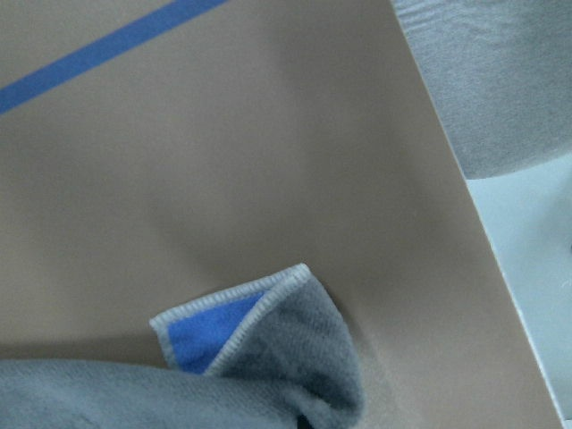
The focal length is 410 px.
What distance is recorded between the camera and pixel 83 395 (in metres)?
0.18

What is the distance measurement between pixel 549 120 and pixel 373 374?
1.741 ft

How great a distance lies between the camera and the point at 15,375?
19.0cm

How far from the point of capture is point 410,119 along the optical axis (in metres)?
0.18

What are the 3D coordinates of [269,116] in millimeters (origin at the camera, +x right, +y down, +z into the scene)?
(-8, -43, 182)

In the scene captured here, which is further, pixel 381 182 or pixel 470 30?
pixel 470 30

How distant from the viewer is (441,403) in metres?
0.19

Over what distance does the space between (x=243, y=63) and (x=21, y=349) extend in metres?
0.17

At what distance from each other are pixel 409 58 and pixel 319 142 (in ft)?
0.17

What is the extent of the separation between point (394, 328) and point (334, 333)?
2.7 cm

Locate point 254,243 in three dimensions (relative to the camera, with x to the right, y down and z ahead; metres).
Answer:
(-0.015, 0.014, 0.187)

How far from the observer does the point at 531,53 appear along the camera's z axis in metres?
0.56

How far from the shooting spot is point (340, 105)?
0.18m

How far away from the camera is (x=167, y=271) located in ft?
0.63

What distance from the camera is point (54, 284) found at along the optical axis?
0.641 ft

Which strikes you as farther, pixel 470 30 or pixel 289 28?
pixel 470 30

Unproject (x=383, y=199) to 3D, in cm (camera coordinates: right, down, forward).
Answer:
(4.2, -0.6, 18.1)

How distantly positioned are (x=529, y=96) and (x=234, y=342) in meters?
0.56

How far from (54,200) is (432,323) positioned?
0.596 ft

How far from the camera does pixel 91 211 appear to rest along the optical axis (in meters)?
0.19
